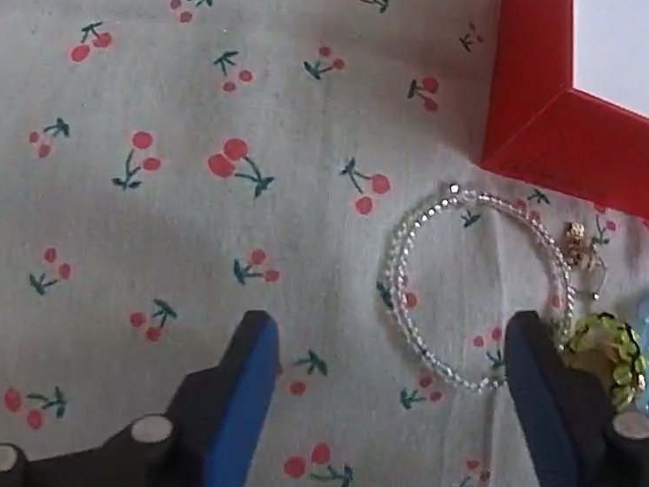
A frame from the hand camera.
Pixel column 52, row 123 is 0cm above the bed.
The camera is 15cm above the bed.
